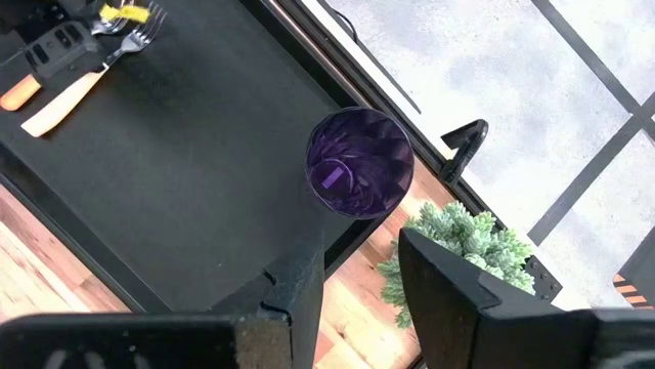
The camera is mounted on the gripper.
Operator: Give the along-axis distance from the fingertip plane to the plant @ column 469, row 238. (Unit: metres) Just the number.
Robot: 0.187
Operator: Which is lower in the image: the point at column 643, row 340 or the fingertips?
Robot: the point at column 643, row 340
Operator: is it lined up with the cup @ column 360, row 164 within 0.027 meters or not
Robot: no
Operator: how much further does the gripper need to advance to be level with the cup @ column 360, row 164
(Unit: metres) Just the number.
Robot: 0.280
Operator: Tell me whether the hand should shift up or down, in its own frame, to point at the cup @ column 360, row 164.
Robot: down
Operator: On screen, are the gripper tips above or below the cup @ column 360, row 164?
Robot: below
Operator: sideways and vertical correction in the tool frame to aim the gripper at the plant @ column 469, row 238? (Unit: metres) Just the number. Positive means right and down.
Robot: +0.119, +0.105
